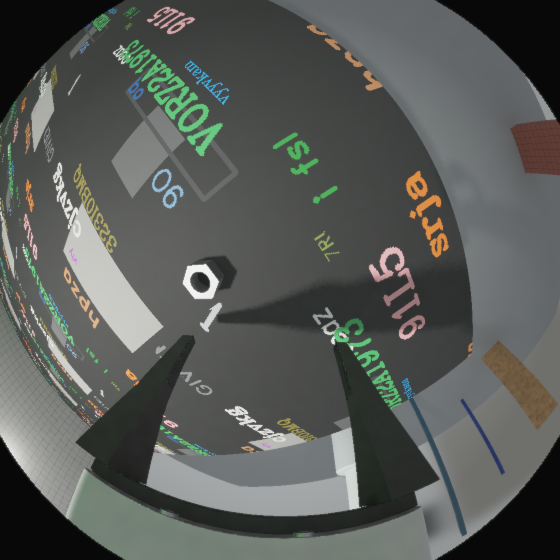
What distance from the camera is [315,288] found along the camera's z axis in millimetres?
111

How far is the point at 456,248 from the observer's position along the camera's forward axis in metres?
0.097

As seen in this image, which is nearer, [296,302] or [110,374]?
[296,302]

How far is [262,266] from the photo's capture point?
108mm

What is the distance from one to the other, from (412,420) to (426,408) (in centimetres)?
25.6

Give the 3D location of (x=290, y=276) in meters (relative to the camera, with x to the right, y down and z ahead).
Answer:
(0.006, -0.002, 0.109)

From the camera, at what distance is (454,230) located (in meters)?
0.093

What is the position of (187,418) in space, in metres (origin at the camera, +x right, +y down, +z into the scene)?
(-0.108, 0.161, 0.175)

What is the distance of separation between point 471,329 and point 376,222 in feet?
0.492

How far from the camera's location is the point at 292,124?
0.080 metres

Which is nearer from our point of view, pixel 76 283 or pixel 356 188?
pixel 356 188

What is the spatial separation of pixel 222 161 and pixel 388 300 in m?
0.126

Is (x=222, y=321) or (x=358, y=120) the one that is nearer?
(x=358, y=120)

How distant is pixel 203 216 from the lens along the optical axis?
9.9 centimetres

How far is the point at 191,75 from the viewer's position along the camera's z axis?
6.6cm

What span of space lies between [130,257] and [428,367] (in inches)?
10.18

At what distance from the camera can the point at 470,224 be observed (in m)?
0.885
